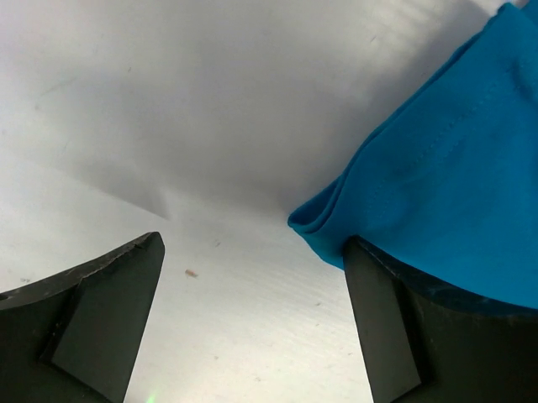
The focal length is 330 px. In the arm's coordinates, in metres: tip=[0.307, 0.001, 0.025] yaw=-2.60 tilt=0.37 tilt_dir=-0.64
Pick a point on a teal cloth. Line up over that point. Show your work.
Teal cloth: pixel (438, 188)
Spot straight below the gripper: (254, 229)
Gap right in the picture ≈ 0.075 m
Gap up in the picture ≈ 0.030 m
Picture right, in the arm's axes = (cos(yaw), sin(yaw)) = (cos(-2.60), sin(-2.60)) = (-0.857, -0.516)
Picture up, in the arm's axes = (-sin(yaw), cos(yaw)) = (0.516, -0.857)
Move = gap right × picture right + gap up × picture up = 0.075 × (-0.857, -0.516) + 0.030 × (0.516, -0.857) = (-0.049, -0.064) m
New position = tip + move = (0.307, 0.001) + (-0.049, -0.064) = (0.258, -0.063) m
Length of the move = √((-0.049)² + (-0.064)²) = 0.081 m
Already lined up (within 0.02 m)? 0.081 ≥ 0.02, so no
